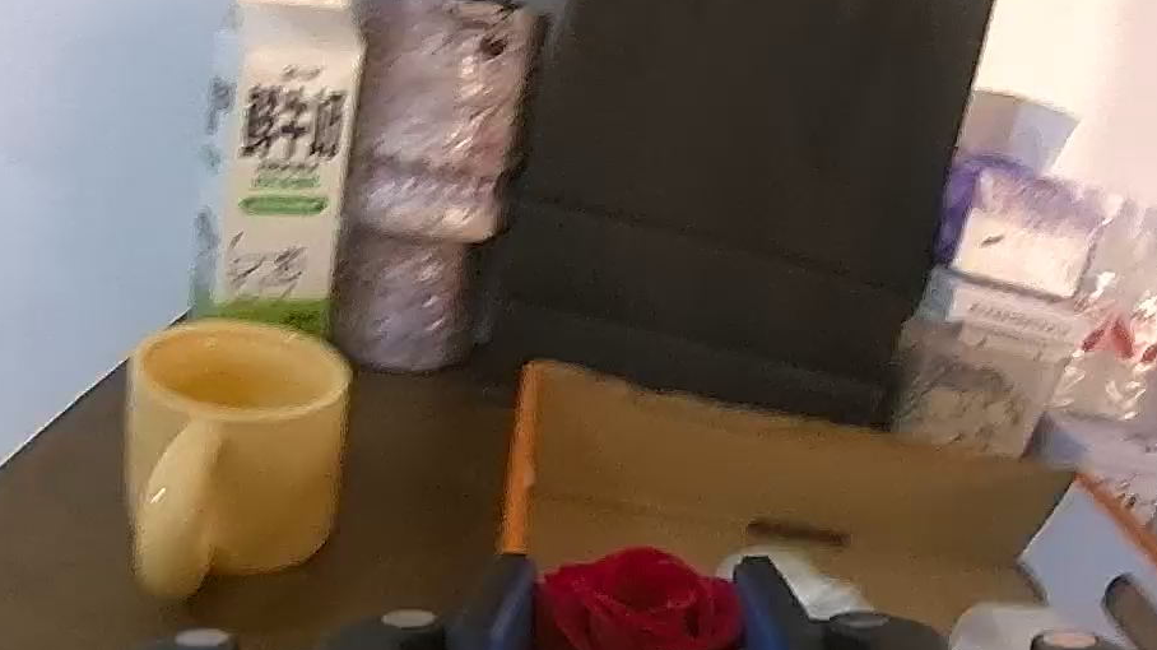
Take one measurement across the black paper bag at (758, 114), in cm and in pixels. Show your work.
Real span: about 25.4 cm
Edges: (546, 64), (949, 160)
Span in the image = sqrt((949 - 546)^2 + (160 - 64)^2) = 414 px
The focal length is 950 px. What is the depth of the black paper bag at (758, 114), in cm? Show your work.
Distance = focal length * real span / span in the image = 950 * 25.4 / 414 = 58.3 cm
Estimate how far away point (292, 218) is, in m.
0.522
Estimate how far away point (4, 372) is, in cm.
71.8
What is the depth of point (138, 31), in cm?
63.4
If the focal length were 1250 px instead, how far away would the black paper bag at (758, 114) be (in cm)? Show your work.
Distance = focal length * real span / span in the image = 1250 * 25.4 / 414 = 76.7 cm
